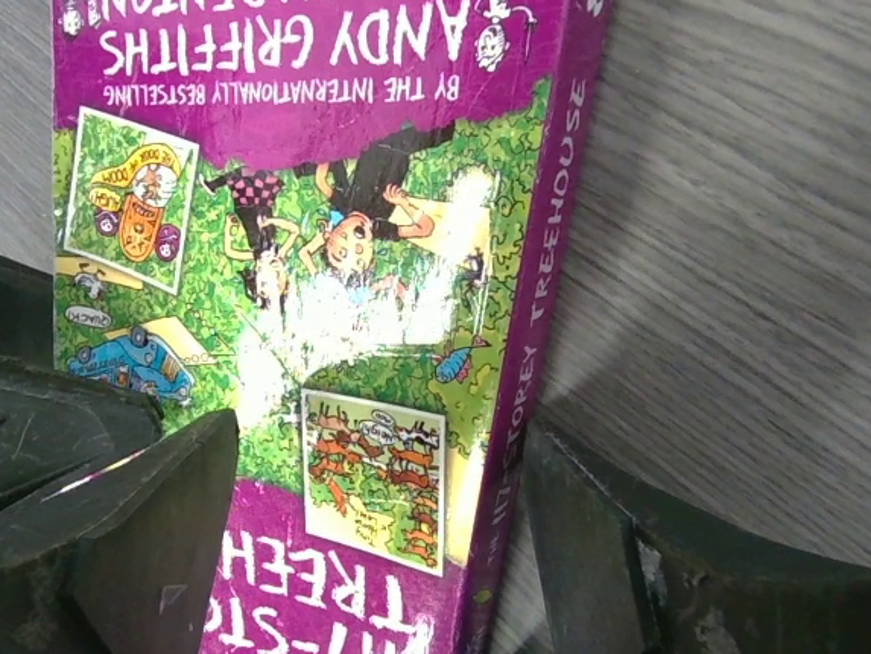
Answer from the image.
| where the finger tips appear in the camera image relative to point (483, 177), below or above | Below. |
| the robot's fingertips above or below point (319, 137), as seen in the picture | Below. |
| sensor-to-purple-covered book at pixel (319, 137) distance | 5 inches. |
